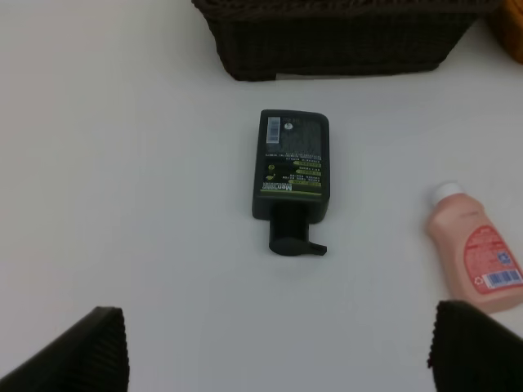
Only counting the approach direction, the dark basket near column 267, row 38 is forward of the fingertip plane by 390 mm.
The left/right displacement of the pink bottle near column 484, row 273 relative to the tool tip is 161 mm to the right.
